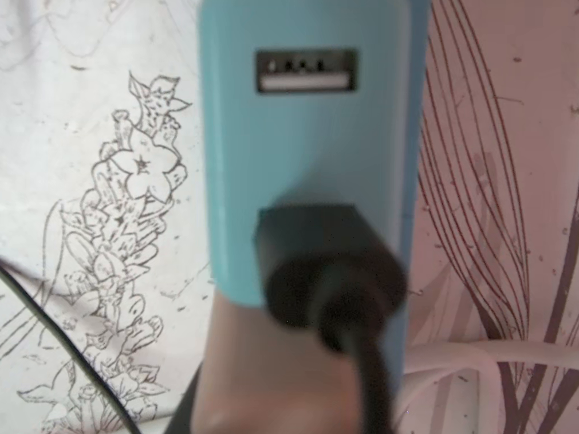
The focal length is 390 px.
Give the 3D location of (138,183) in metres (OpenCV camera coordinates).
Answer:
(-0.047, -0.010, 0.118)

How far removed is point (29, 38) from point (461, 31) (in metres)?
0.131

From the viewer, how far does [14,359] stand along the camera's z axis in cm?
12.8

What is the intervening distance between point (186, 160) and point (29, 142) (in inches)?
1.76

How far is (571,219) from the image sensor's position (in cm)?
15.5

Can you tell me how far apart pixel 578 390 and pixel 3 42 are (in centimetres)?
24.8

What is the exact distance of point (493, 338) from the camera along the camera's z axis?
0.165m

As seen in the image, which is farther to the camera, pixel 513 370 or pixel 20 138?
pixel 513 370

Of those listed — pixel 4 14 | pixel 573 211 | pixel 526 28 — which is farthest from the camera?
pixel 573 211

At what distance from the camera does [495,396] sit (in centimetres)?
17.3

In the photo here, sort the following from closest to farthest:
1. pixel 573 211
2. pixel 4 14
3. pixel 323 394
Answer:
pixel 323 394, pixel 4 14, pixel 573 211

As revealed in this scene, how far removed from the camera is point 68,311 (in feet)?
0.414

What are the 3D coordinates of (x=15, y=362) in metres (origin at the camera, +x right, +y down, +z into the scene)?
(-0.088, 0.043, 0.128)

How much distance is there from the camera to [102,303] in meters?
0.128

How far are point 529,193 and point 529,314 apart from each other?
0.157ft

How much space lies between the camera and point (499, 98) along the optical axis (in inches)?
5.23

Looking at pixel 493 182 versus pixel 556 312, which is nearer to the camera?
pixel 493 182

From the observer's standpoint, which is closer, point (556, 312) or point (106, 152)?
point (106, 152)

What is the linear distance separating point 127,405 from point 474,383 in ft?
0.438

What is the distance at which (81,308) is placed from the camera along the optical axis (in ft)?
0.416

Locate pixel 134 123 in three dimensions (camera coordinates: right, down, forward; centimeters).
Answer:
(-4.7, -2.6, 11.2)

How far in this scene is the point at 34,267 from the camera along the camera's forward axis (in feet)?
0.393

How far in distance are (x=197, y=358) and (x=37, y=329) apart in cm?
5.2
